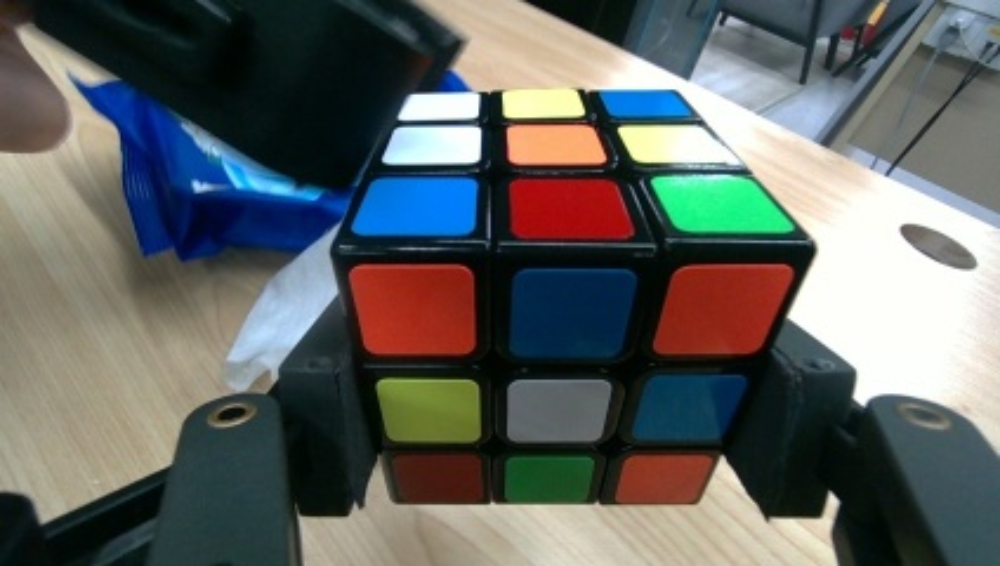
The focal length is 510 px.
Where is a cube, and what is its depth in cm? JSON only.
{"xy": [567, 293], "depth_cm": 6.6}
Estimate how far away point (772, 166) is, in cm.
40.2
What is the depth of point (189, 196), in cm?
18.5
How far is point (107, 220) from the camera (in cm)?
22.6
